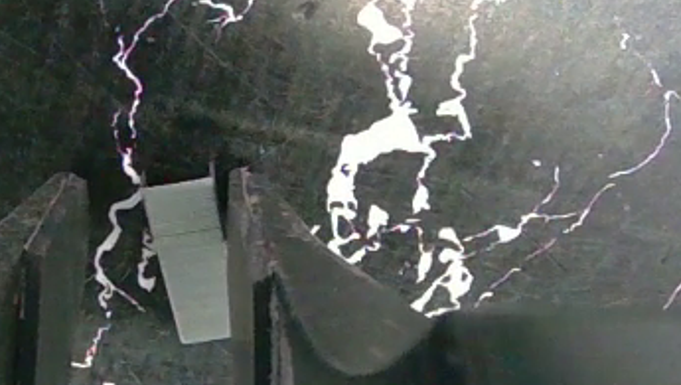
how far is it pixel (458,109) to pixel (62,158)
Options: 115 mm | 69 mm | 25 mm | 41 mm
69 mm
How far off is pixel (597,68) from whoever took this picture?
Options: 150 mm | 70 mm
150 mm
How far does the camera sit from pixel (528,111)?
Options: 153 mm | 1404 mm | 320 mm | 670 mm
153 mm
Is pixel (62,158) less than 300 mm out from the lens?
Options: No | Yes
Yes
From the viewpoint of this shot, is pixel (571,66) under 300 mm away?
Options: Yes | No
Yes
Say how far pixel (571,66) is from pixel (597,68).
4 mm
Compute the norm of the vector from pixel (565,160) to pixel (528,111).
13 mm
